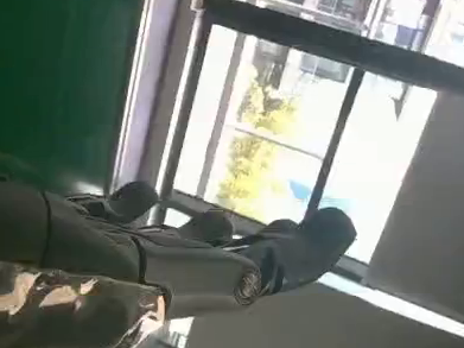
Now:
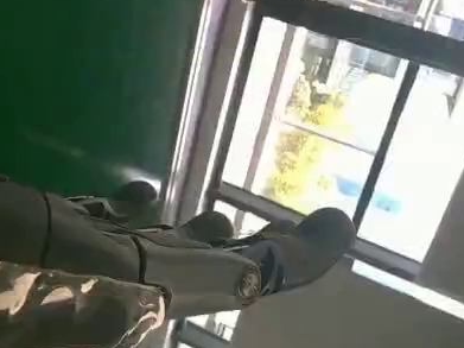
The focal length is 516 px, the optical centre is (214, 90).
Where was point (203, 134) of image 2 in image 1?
[153, 142]
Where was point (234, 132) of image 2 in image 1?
[185, 138]
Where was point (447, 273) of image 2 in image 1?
[394, 274]
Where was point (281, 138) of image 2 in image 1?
[234, 144]
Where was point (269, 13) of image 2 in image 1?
[219, 21]
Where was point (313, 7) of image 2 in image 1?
[263, 15]
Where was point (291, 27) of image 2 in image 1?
[241, 35]
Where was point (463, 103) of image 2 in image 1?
[409, 107]
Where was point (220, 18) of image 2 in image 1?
[168, 25]
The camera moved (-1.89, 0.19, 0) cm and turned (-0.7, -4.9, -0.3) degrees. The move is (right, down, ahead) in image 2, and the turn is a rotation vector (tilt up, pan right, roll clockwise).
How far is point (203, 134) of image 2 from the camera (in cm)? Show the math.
Match in image 1: (153, 142)
Lens distortion: small
Without the rotation = (153, 142) rotated by (0.7, 4.9, 0.3) degrees = (197, 135)
Disparity in x = 197 - 203 = -6 px, too small to triangulate
Estimated depth ~ 244.1 cm
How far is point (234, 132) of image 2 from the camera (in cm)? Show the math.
Match in image 1: (185, 138)
Lens distortion: small
Without the rotation = (185, 138) rotated by (0.7, 4.9, 0.3) degrees = (229, 132)
Disparity in x = 229 - 234 = -5 px, too small to triangulate
Estimated depth ~ 256.7 cm
